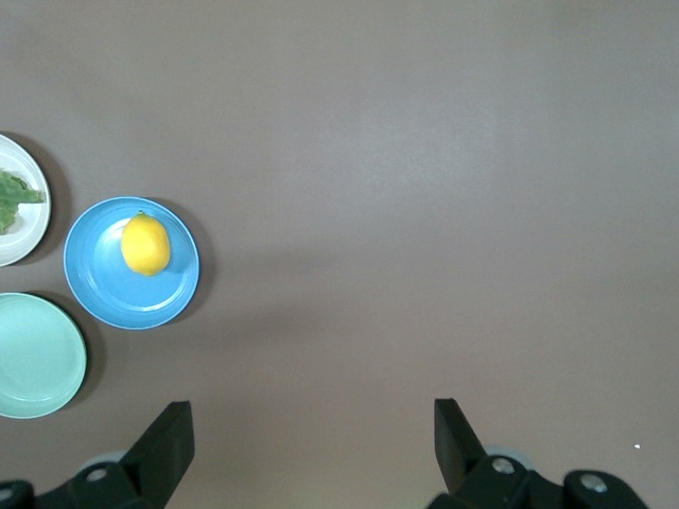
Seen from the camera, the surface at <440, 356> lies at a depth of 0.642m.
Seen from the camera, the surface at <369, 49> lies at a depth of 0.585m.
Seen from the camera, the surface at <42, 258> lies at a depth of 0.628m.
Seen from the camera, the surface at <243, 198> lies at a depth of 0.615m.
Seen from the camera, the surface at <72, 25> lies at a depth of 0.577m.
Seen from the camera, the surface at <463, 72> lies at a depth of 0.590m.
